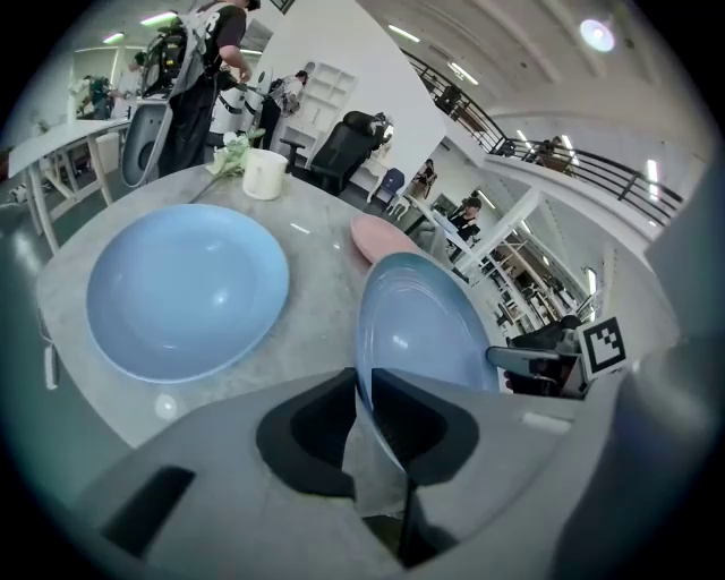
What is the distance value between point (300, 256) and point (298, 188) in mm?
292

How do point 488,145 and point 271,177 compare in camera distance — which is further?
point 488,145

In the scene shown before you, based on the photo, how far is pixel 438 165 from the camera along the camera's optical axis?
4.710 meters

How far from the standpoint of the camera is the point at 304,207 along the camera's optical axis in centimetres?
39.2

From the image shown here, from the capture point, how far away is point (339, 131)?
122.6 centimetres

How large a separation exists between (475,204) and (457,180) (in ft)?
14.641

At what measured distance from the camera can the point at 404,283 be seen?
6.95 inches

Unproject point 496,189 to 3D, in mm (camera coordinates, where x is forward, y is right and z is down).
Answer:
(4518, 4549, -3281)

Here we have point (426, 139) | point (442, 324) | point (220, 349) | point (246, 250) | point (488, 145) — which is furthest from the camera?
point (488, 145)

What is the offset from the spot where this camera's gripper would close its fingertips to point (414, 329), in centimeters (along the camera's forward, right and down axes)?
(5.5, 4.3, -0.9)

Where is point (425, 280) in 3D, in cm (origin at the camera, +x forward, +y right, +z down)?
(19.3, 7.2, -0.6)

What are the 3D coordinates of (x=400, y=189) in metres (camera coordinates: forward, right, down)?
(3.257, 0.768, -2.002)

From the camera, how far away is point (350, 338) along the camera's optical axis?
0.238m

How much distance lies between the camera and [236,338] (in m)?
0.150

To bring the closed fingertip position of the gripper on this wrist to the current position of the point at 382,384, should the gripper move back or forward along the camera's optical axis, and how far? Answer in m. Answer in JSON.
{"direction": "back", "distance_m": 0.028}

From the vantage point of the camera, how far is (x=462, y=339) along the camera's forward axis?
190 millimetres

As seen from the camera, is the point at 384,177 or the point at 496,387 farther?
the point at 384,177

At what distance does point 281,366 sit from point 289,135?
389.0 cm

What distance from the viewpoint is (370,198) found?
3193 millimetres

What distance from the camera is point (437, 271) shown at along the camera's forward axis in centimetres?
19.5

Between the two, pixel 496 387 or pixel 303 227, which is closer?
pixel 496 387

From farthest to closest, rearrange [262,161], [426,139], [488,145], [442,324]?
[488,145]
[426,139]
[262,161]
[442,324]

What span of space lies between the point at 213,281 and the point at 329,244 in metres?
0.226

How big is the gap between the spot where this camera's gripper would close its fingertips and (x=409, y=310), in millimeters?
77

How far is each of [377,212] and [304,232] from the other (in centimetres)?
308.9

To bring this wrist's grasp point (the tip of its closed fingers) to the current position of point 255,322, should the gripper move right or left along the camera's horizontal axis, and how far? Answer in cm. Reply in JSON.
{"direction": "left", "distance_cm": 12.4}

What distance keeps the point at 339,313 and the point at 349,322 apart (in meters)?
0.021
